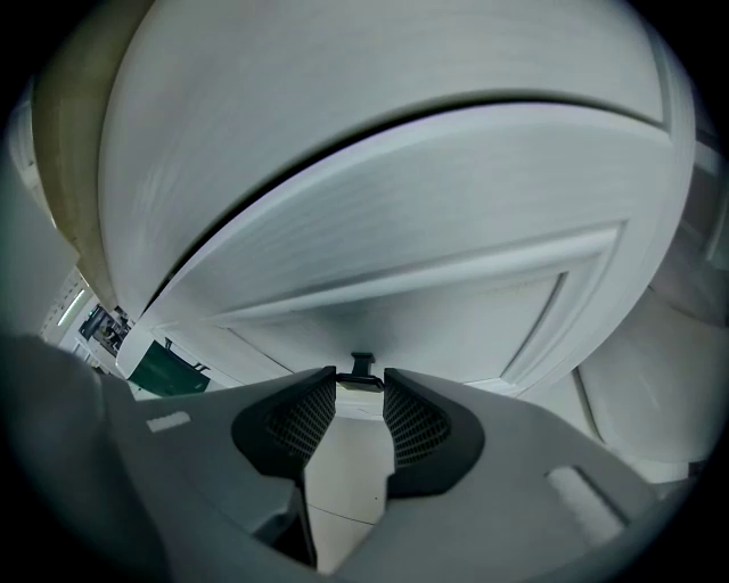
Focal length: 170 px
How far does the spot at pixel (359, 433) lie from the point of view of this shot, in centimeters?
45.1 centimeters
